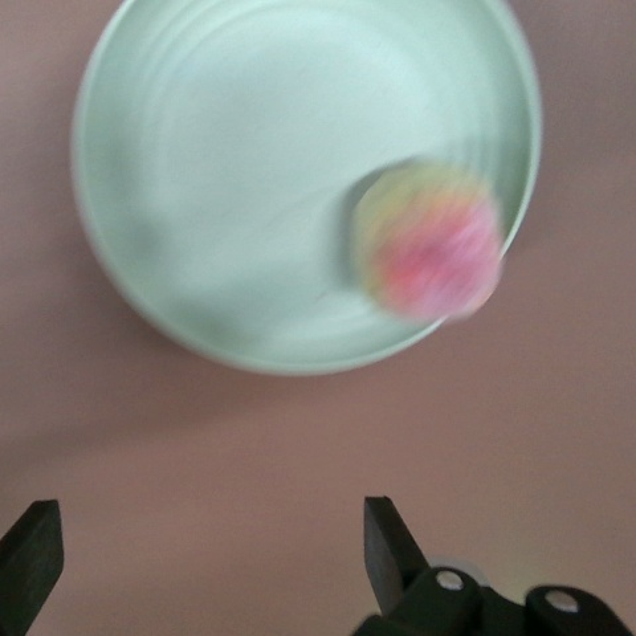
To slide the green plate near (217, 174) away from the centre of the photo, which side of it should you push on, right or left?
right
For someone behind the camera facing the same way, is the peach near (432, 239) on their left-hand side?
no
